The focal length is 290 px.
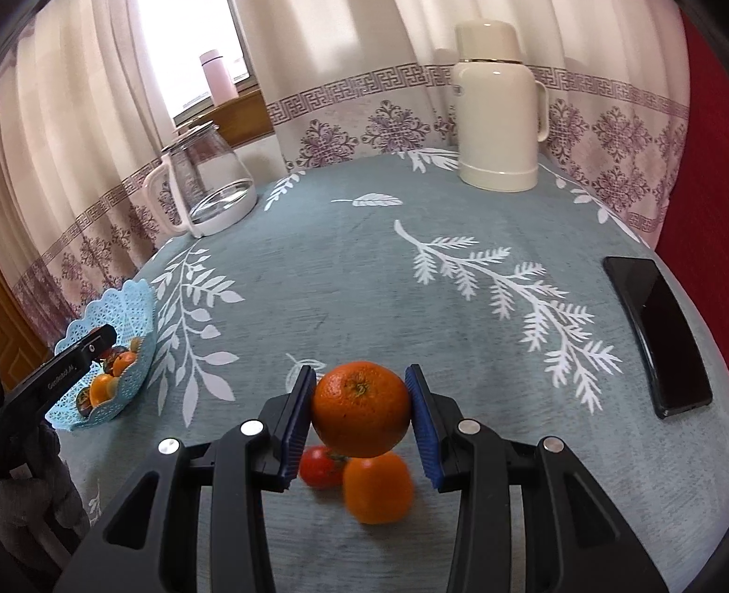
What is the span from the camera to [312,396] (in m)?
0.102

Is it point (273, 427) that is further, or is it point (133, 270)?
point (133, 270)

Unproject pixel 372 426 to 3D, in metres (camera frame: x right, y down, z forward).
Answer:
(0.003, 0.044, 0.091)

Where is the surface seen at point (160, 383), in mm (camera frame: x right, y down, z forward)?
(-203, 86, 225)

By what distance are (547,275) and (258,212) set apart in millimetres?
436

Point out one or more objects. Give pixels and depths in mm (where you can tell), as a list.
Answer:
- black phone (658, 332)
- small red tomato (319, 468): 133 mm
- basket (128, 314): 287 mm
- cream thermos (499, 107): 274 mm
- orange fruit (378, 486): 113 mm

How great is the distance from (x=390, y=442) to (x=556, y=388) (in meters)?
0.127

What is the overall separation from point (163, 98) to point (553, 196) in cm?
83.8

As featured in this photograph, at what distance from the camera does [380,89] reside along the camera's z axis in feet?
1.548

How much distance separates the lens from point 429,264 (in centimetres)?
26.0

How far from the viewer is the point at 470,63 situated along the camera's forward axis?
10.15 inches

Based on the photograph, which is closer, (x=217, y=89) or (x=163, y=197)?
(x=217, y=89)

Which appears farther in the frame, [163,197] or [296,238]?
[163,197]

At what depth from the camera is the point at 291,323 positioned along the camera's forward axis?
24.7cm

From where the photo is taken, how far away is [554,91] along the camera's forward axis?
374 mm

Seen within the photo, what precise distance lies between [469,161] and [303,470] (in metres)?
0.405

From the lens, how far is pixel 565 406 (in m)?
0.139

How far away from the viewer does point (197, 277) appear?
34.9cm
